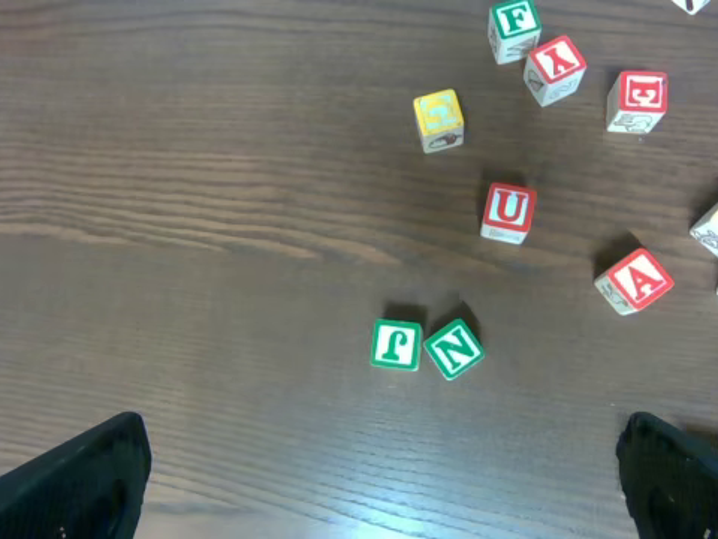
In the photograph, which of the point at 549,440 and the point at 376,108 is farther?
the point at 376,108

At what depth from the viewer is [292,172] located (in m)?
0.39

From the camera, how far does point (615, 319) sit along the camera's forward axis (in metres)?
0.32

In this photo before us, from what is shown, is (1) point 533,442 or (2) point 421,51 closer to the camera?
(1) point 533,442

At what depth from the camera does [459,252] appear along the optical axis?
348 millimetres

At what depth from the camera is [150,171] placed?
41.0 cm

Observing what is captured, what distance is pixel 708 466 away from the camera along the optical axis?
0.223ft

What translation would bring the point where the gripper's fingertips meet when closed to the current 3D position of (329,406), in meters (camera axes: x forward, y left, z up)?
(0.248, 0.023, -0.062)

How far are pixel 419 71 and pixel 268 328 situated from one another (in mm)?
232

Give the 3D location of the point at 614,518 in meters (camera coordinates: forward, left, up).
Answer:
(0.296, -0.160, -0.156)

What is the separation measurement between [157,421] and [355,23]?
13.84 inches

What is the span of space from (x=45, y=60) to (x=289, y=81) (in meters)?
0.24

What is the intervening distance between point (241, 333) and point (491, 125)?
244 millimetres

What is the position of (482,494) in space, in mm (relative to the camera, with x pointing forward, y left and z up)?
(313, -81, -147)

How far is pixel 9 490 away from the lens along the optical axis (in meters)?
0.07

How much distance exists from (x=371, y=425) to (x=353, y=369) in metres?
0.04

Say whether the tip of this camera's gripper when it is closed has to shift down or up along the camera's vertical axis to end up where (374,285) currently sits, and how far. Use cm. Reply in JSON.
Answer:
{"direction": "up", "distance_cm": 2.2}

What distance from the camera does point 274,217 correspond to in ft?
1.25

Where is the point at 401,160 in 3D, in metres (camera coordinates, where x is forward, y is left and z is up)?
(0.371, -0.033, 0.083)

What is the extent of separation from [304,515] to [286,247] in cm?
19.0

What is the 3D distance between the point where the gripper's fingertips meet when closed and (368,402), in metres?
0.25

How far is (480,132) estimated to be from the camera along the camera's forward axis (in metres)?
0.36

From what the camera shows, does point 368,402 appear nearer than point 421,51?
Yes

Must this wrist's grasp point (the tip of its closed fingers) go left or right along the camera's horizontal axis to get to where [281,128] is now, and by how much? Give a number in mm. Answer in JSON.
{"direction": "left", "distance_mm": 65}

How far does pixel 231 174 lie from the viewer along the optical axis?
1.298ft
